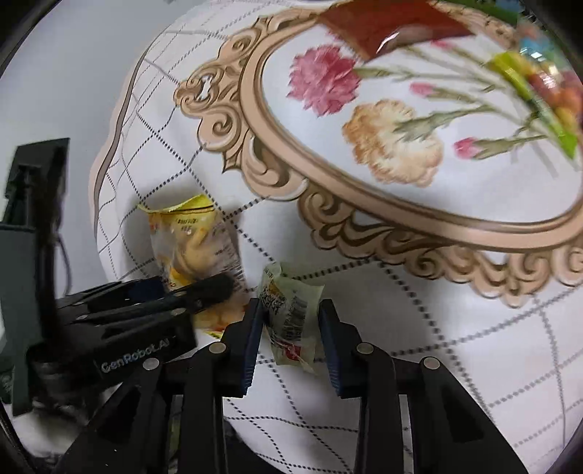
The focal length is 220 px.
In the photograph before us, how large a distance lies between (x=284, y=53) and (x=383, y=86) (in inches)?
2.90

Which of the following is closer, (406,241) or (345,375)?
(345,375)

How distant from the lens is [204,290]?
0.381ft

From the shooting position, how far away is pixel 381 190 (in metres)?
0.105

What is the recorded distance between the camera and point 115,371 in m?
0.060

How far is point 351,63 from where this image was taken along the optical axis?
0.097m

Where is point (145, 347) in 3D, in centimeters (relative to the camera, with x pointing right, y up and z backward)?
(-6.2, -4.3, -7.4)

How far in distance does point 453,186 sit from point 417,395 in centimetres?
9.3

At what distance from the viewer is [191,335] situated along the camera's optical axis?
0.093m

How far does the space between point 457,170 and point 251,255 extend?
0.130 m

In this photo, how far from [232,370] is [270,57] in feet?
0.604

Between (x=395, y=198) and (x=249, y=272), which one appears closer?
(x=395, y=198)

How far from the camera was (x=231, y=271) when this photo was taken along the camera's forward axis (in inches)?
5.69

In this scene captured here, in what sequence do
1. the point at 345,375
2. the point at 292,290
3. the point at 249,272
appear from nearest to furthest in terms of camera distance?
the point at 345,375
the point at 292,290
the point at 249,272

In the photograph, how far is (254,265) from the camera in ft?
0.474

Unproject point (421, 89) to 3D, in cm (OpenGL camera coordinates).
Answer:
(7.0, 8.3, -8.2)

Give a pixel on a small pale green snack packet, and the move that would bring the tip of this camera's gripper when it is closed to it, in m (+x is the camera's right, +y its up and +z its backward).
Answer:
(291, 310), offset (0.000, 0.005, 0.024)

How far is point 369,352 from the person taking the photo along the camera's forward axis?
68mm

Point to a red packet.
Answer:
(393, 26)
